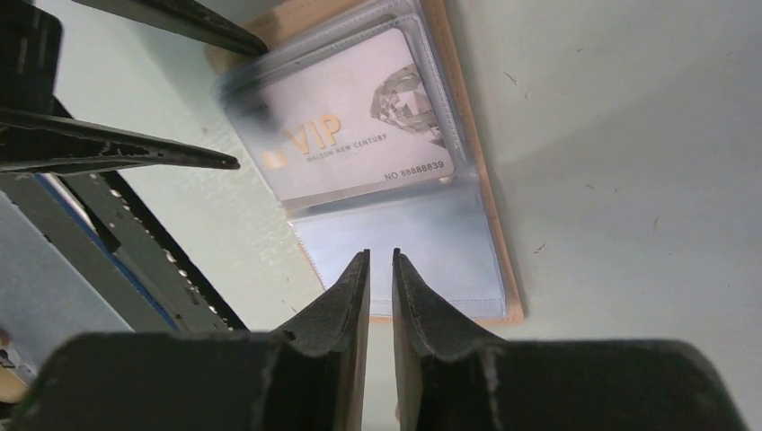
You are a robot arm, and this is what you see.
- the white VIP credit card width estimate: 50 mm
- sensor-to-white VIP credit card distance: 150 mm
